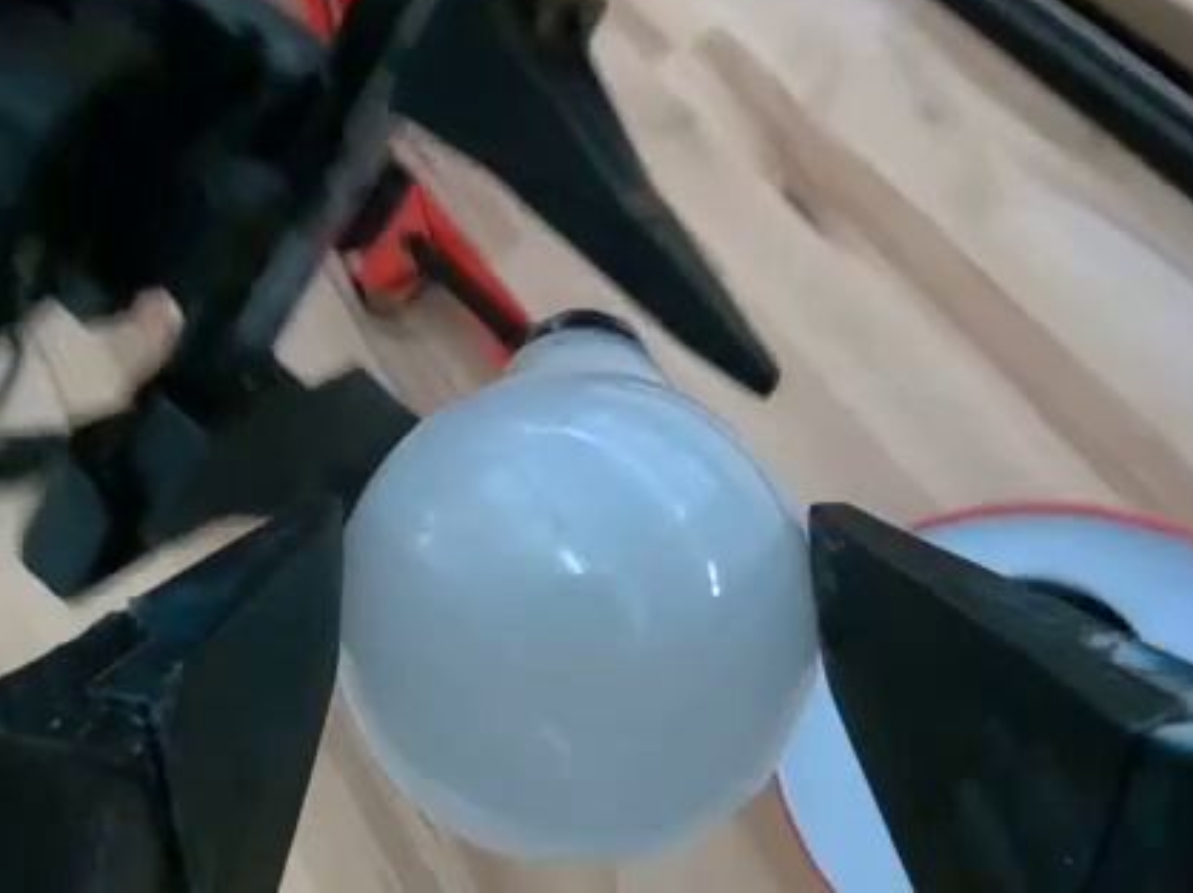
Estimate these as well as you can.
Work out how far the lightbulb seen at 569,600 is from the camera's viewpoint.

10.3 cm

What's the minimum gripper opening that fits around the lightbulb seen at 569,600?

5.9 cm

